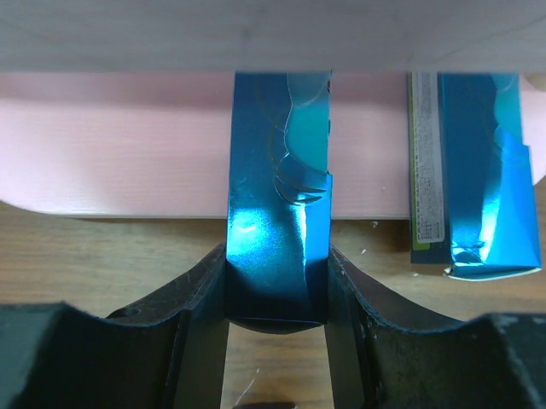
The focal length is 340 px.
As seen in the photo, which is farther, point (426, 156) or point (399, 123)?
point (399, 123)

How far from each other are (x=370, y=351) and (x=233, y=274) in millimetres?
67

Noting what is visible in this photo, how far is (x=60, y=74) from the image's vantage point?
0.21 m

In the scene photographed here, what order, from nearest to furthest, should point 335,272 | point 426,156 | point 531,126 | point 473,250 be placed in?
point 335,272 → point 473,250 → point 426,156 → point 531,126

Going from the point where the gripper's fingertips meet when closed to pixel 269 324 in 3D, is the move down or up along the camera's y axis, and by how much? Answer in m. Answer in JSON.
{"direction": "down", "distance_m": 0.026}

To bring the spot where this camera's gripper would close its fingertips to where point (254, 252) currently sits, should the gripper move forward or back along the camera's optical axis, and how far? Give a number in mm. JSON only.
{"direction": "back", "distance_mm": 22}

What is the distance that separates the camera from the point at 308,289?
12.6 cm

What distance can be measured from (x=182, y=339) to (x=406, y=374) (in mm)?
46

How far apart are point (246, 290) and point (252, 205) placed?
0.105ft

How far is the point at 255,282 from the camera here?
126mm

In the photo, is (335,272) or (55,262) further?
(55,262)

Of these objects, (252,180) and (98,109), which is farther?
(98,109)

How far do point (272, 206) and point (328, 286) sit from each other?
37 millimetres

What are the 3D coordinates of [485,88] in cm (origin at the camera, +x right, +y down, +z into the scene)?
(9.5, -5.6, 15.3)

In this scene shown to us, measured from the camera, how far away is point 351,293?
89mm

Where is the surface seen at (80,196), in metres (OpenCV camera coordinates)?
(-0.117, -0.008, 0.195)

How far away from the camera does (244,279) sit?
0.413 ft

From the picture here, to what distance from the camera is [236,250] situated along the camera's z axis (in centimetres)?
12.8

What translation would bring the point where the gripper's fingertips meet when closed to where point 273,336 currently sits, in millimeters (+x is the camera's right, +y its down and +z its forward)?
(-3, 62, 61)

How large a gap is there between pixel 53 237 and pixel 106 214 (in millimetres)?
57

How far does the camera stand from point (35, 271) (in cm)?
21.6

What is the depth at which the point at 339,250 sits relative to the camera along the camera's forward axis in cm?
21.9

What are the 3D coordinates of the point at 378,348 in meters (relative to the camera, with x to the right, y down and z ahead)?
(0.019, 0.027, 0.065)

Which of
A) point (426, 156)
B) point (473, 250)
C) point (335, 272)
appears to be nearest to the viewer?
point (335, 272)

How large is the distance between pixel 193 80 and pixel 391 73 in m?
0.12

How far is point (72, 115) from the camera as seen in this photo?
20.3 cm

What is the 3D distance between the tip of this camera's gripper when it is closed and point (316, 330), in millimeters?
88
